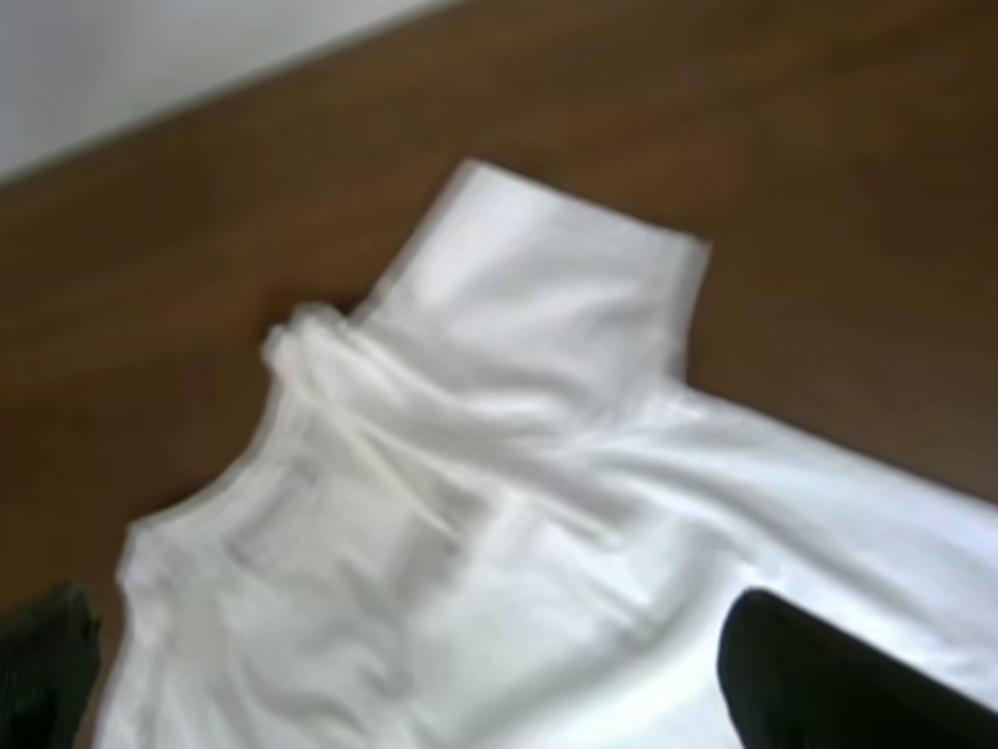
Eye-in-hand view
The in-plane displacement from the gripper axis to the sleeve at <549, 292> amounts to 7.5 cm right and 4.2 cm down.
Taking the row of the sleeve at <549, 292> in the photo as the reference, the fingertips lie below it.
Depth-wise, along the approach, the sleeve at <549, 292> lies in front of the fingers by 28.1 cm.
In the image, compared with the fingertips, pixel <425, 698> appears lower.
